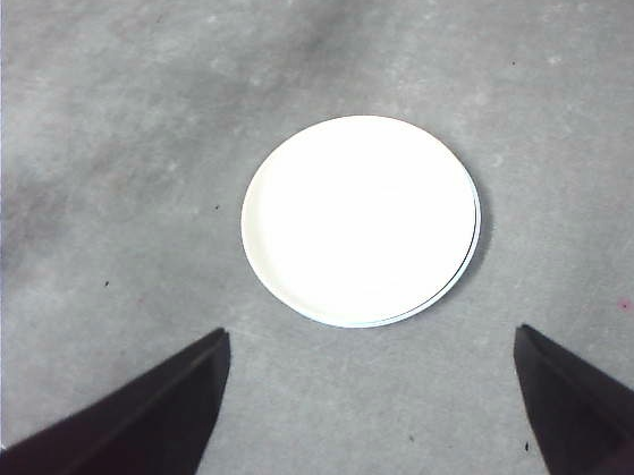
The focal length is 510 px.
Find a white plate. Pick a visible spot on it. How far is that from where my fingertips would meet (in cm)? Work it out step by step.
Where the fingertips would meet: pixel (376, 343), depth ≈ 12.3 cm
White plate: pixel (356, 219), depth ≈ 46.8 cm
Forward = object depth - fingertip depth = 46.8 - 12.3 = 34.5 cm
Right of the fingertips ≈ -1.5 cm
Down from the fingertips ≈ -3.1 cm
Distance = sqrt(forward^2 + right^2 + down^2) = sqrt(34.5^2 + (-1.5)^2 + (-3.1)^2) = 34.7 cm
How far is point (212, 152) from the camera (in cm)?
54.1
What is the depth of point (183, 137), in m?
0.557
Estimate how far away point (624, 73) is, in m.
0.511
